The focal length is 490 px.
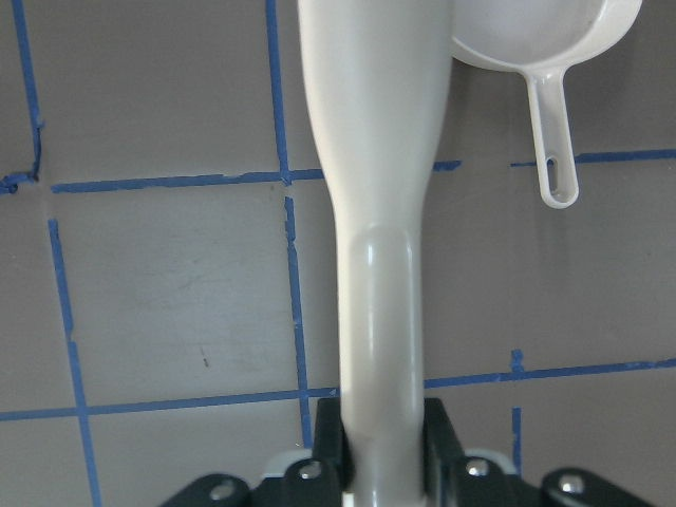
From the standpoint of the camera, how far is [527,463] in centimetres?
57.0

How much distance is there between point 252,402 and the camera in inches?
21.29

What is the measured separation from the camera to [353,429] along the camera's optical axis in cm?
13.6

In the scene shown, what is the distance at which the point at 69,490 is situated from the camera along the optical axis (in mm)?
544

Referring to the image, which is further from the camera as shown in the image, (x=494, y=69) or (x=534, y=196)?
(x=534, y=196)

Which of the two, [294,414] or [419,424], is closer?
[419,424]

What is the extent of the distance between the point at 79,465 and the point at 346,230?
0.553 meters

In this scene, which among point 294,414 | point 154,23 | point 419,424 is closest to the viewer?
point 419,424

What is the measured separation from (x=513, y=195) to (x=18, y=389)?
1.867 ft

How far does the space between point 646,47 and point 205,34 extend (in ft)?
1.487

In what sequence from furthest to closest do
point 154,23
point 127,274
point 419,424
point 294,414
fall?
point 294,414
point 127,274
point 154,23
point 419,424

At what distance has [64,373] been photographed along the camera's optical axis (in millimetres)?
523

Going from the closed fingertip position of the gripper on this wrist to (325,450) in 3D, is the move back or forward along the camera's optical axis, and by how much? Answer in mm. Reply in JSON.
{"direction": "back", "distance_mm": 36}

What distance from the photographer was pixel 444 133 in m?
0.508

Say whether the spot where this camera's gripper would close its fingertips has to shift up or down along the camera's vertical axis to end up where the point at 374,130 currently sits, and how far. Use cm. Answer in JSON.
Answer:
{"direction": "up", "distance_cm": 9.0}

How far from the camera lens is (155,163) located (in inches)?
19.52

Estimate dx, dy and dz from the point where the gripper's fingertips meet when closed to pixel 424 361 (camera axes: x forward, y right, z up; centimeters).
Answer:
(38.5, 8.0, -6.1)

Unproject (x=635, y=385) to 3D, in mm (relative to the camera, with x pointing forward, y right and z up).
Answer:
(563, 339, -150)

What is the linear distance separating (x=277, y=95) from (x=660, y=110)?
0.405 meters

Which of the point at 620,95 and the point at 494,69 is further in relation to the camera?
the point at 620,95

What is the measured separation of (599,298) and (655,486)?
0.250m

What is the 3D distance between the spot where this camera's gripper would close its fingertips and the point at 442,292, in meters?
0.387

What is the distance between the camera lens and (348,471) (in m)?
0.138

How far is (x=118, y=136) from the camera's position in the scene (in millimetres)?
490

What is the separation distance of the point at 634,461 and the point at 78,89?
2.415ft

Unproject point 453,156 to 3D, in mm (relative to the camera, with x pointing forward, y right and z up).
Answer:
(513, 118, 103)

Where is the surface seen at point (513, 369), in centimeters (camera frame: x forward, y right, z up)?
(55.2, 19.5, -12.8)
